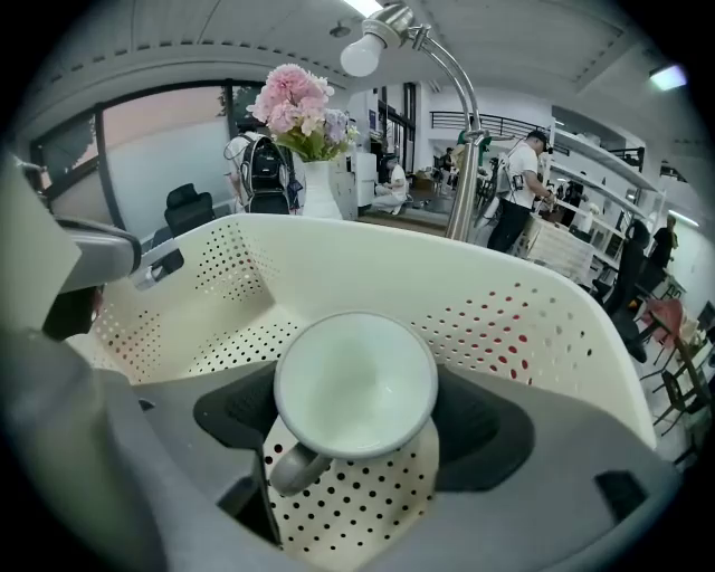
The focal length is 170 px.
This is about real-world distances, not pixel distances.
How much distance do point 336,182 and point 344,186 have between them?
19.2 centimetres

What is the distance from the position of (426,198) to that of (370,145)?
1.565 metres

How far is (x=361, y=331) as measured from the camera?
8.8 centimetres

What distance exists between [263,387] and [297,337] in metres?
0.030

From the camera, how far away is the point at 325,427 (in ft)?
0.185

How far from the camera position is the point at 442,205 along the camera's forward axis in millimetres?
3031

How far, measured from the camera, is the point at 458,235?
0.783 feet

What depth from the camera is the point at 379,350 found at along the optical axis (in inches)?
3.20

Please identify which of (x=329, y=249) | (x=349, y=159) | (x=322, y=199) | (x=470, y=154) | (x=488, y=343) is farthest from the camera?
(x=349, y=159)

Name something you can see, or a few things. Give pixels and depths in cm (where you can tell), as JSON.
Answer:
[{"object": "dotted basket floor", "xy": [335, 503]}, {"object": "cup", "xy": [356, 385], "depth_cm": 7.2}]

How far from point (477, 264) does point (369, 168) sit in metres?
3.488

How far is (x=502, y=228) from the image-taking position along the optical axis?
1.456m

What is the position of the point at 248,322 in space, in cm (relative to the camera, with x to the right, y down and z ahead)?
(-15.7, 5.4, 21.7)

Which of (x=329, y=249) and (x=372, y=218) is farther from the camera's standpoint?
(x=372, y=218)

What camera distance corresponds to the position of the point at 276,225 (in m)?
0.153

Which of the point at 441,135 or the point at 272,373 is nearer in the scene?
the point at 272,373

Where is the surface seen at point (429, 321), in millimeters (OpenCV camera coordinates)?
(50, 25, 110)

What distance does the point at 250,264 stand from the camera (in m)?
0.222
